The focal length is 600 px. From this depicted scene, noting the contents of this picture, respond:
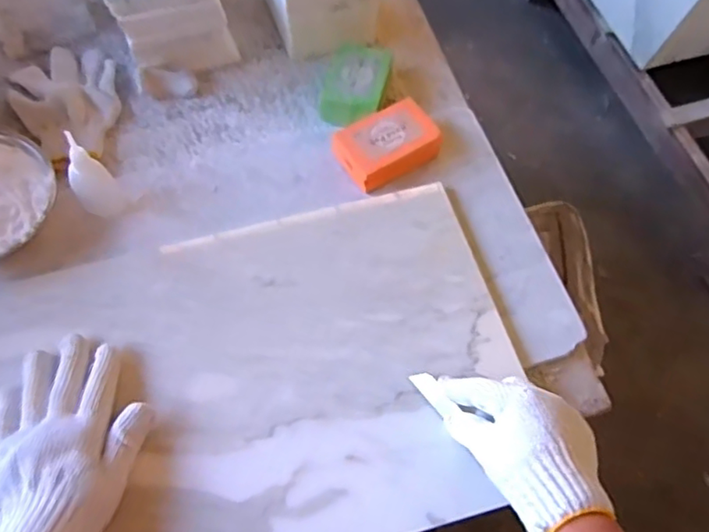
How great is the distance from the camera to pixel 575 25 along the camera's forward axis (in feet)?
6.08

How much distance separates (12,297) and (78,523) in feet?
0.77

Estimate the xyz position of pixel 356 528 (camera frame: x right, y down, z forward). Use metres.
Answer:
(0.001, 0.205, 0.440)

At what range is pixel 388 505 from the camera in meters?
0.45

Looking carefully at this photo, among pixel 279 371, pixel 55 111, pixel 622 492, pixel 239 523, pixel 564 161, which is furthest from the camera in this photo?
pixel 564 161

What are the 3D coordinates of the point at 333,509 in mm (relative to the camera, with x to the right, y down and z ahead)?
(-17, 192, 446)

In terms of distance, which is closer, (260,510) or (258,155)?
(260,510)

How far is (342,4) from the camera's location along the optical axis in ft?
2.22

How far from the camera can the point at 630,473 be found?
4.416 ft

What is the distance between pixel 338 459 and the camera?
465 millimetres

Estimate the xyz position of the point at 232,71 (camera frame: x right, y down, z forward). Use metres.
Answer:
(-0.139, -0.213, 0.701)

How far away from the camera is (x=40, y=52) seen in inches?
27.93

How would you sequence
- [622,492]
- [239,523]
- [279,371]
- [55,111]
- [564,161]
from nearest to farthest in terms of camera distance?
[239,523] < [279,371] < [55,111] < [622,492] < [564,161]

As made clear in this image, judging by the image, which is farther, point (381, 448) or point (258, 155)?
point (258, 155)

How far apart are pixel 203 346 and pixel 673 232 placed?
57.11 inches

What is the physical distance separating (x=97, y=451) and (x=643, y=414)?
4.282 feet

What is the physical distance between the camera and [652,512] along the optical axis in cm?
131.1

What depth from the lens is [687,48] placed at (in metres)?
1.63

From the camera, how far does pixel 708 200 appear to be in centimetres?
149.0

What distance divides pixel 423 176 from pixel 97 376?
14.20 inches

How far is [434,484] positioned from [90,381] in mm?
289

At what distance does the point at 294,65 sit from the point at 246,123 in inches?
3.81

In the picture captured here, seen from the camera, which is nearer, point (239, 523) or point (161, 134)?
point (239, 523)
